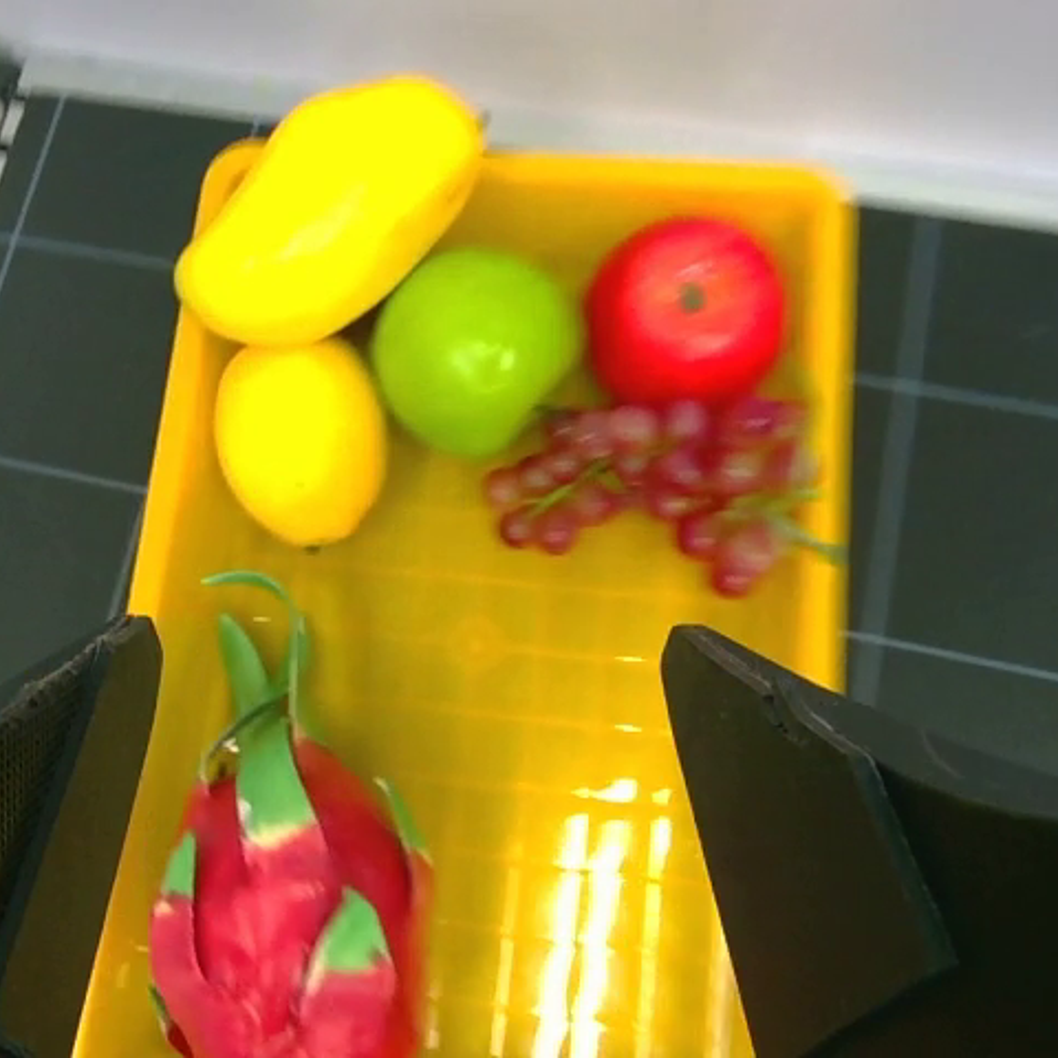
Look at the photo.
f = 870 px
100 millimetres wide hole, the yellow fruit at 364,175 pass or not
Answer in JSON.
=> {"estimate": true}
What distance separates the yellow fruit at 364,175 from the camera (millimetres)? Answer in JSON.
=> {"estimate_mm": 284}
Figure out the length of the yellow fruit at 364,175. (in millimetres) Answer in JSON.
=> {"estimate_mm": 109}
